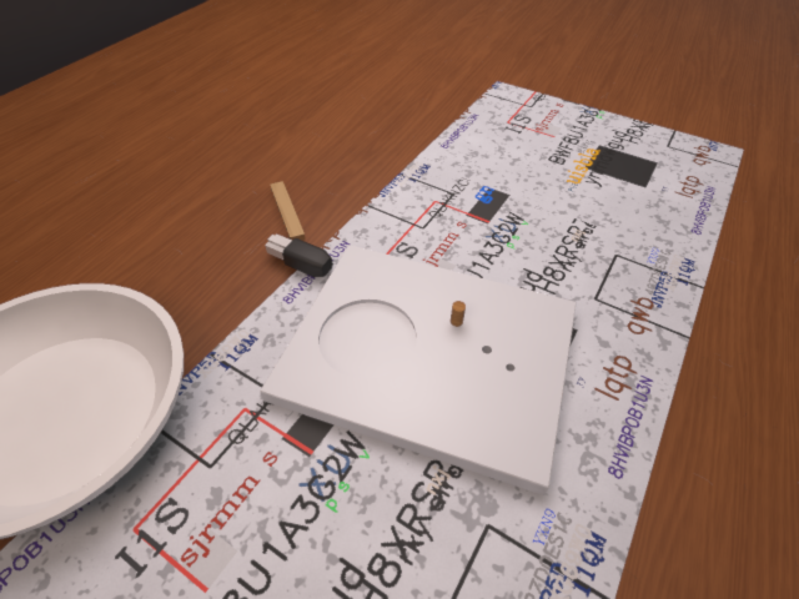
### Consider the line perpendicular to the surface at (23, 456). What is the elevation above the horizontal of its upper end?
roughly 90 degrees

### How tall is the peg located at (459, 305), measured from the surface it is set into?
roughly 1.3 centimetres

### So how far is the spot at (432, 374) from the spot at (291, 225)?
roughly 14.8 centimetres

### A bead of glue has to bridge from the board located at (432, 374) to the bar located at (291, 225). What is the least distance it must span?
roughly 3.4 centimetres

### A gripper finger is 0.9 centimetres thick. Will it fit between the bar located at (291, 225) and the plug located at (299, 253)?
no

